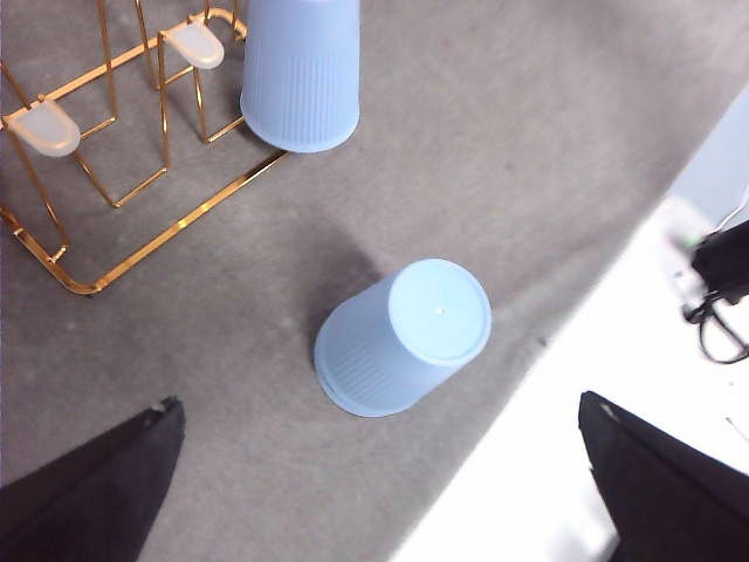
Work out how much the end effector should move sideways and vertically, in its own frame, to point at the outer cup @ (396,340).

0.5 cm right and 4.7 cm down

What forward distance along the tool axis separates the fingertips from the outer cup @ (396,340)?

12.9 cm

